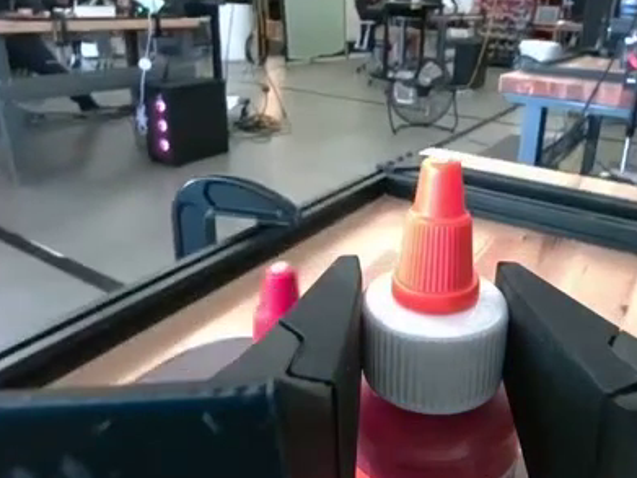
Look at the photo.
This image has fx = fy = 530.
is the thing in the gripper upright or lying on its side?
upright
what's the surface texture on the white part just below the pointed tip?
It has fine vertical ridges running all the way around it.
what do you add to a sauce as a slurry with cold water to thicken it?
cornstarch
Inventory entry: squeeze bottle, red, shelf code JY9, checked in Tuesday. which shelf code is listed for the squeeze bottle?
The listed shelf code is JY9.
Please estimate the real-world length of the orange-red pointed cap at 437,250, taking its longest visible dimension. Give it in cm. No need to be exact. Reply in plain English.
The true length of the orange-red pointed cap at 437,250, not its pixel size, is 3 centimeters.
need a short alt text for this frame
Robot gripper holding a squeeze bottle in a workshop
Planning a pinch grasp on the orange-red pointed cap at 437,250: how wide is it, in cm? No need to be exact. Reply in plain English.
The true width of the orange-red pointed cap at 437,250 is 1 centimeter.
